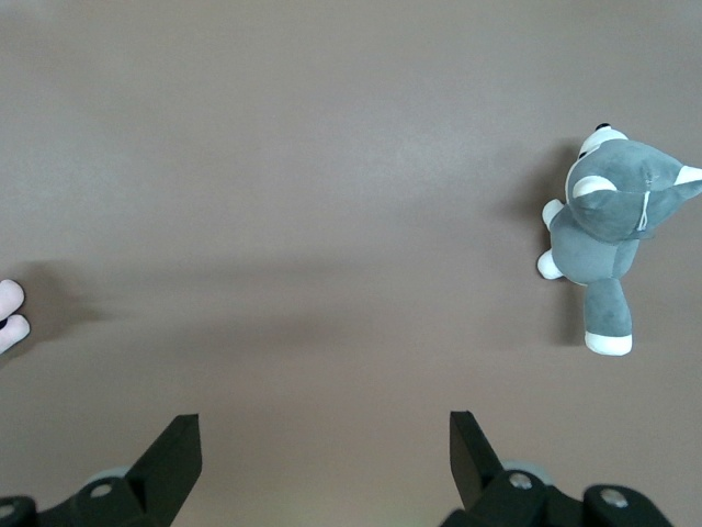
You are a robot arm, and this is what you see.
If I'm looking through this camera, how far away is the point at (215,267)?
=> 617 millimeters
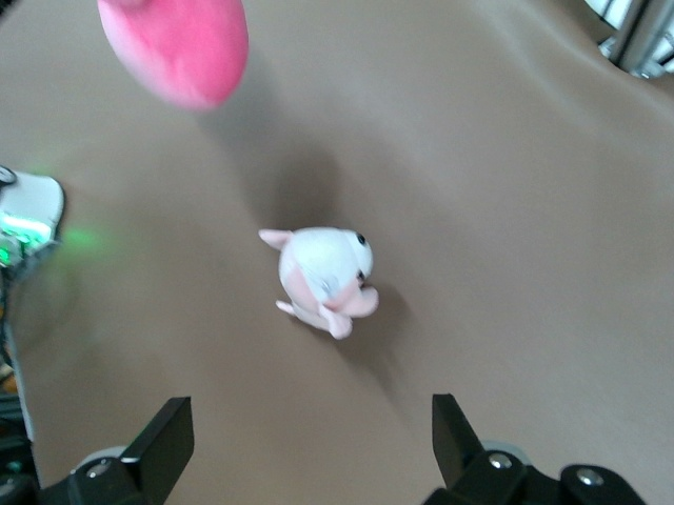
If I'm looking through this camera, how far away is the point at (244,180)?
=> 715 millimeters
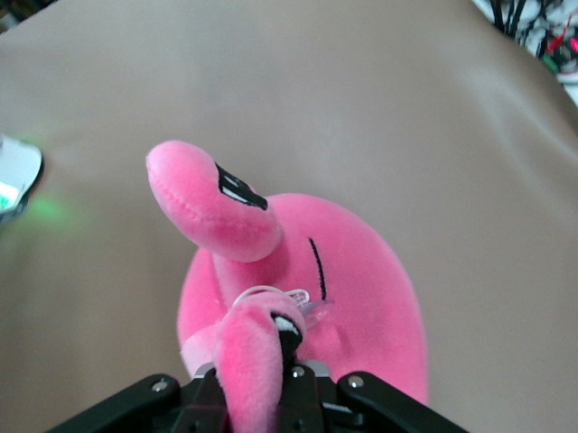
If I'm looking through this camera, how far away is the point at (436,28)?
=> 620 millimeters
